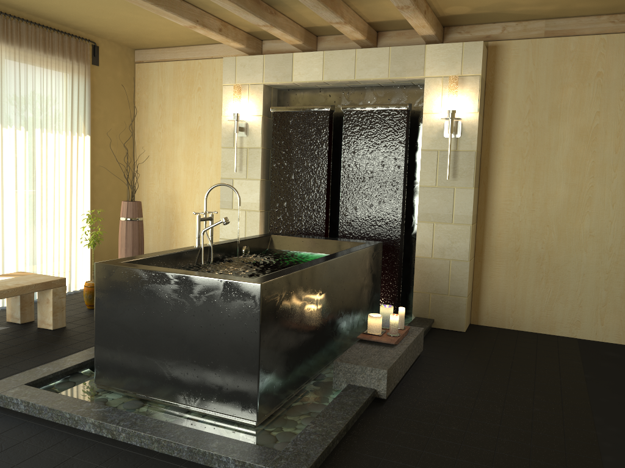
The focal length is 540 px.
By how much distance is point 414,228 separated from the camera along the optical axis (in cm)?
503

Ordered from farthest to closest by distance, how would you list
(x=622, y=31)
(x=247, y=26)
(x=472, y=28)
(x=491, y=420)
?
(x=247, y=26) → (x=472, y=28) → (x=622, y=31) → (x=491, y=420)

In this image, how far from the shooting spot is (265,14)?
4.34 m

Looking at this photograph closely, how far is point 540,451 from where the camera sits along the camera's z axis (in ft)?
8.53

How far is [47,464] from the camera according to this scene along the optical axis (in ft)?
7.63

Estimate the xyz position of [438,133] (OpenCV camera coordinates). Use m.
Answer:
(1.07, -0.79, 4.59)

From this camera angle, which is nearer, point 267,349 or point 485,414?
point 267,349

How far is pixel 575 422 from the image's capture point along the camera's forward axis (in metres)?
2.93

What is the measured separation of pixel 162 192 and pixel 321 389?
3.70m

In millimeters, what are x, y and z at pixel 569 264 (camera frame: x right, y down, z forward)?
(2161, 329, 4558)

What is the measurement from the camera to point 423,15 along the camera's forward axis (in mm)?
4080

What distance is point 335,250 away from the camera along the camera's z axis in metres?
4.52

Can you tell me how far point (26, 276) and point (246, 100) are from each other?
2510mm

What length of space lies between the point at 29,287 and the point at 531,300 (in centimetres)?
407

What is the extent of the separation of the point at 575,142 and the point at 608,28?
93 centimetres

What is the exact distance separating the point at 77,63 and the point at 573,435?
5.29 m

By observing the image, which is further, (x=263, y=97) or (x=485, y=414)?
(x=263, y=97)

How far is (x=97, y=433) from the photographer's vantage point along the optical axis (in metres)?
2.61

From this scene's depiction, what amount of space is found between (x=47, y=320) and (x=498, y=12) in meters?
4.37

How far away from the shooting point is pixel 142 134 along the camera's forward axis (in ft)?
20.5

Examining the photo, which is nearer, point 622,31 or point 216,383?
point 216,383

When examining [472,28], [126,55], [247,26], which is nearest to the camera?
[472,28]

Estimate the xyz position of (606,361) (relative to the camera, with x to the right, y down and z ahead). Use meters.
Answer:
(2.16, 1.00, 3.98)
